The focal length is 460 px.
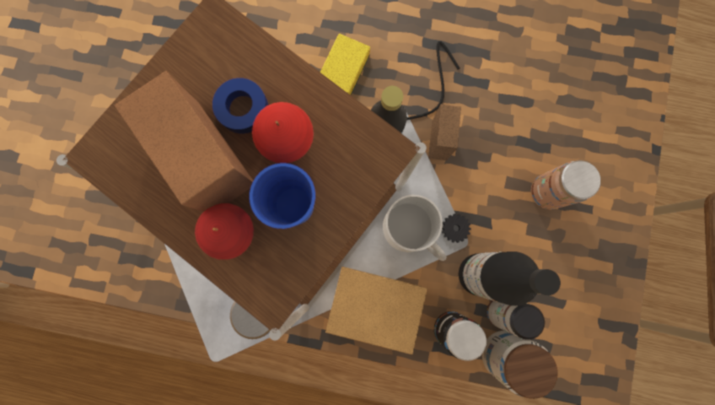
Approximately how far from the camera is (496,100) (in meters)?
0.868

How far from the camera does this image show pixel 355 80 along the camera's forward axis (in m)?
0.847

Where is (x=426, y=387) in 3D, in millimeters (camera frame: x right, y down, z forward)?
(248, 667, 1647)

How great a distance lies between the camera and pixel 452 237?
0.824m

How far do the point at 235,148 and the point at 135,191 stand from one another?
0.128m

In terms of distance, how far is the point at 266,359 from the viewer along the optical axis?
5.447 ft

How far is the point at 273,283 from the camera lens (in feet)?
1.727

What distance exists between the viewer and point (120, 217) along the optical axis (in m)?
0.841

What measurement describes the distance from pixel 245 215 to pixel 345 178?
0.123 m

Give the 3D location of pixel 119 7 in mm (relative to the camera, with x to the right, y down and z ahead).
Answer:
(-466, -382, 893)

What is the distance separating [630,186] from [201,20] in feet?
2.553

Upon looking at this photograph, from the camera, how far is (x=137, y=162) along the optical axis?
0.545 meters

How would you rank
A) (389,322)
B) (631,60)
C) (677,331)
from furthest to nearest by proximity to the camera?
(677,331) > (631,60) > (389,322)

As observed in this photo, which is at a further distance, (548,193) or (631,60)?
(631,60)

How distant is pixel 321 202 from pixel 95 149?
0.279 meters

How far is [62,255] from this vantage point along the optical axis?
833 millimetres

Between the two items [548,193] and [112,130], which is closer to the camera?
[112,130]
